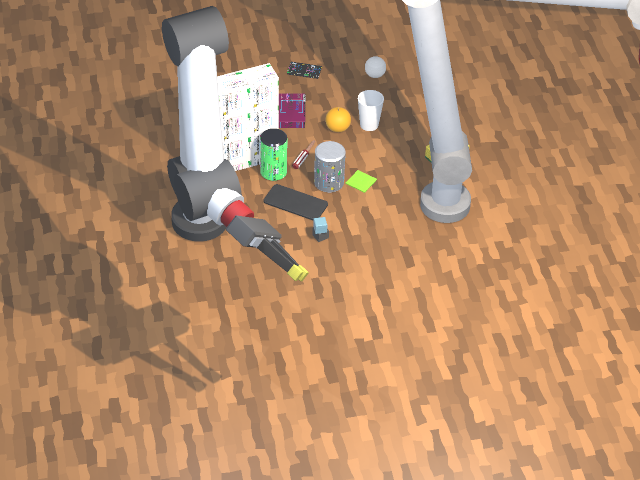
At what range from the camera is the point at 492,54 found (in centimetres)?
431.6

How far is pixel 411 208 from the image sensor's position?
12.778 ft

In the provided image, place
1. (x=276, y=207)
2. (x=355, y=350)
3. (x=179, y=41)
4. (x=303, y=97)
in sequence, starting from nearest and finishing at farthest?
(x=179, y=41) < (x=355, y=350) < (x=276, y=207) < (x=303, y=97)

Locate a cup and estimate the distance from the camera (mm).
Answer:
[370,109], 4024 mm

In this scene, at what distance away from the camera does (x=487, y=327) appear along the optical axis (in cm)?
363.0

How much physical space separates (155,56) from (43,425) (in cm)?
125.2

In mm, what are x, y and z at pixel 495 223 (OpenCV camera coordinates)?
(425, -40, 3865)

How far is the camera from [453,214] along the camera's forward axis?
383.9cm

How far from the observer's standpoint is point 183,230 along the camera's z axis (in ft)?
12.409

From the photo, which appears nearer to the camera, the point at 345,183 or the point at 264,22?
the point at 345,183

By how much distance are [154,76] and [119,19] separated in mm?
266

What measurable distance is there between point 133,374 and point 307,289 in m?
0.462

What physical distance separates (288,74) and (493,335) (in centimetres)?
102.3

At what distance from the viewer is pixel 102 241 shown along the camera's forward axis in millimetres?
3794

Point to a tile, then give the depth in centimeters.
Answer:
(361,181), 395.2 centimeters

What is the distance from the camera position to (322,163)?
151.95 inches

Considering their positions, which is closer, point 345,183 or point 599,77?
point 345,183

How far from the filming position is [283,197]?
390.0 cm

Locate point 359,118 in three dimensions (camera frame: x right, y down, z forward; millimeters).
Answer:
(102, -314, 4122)
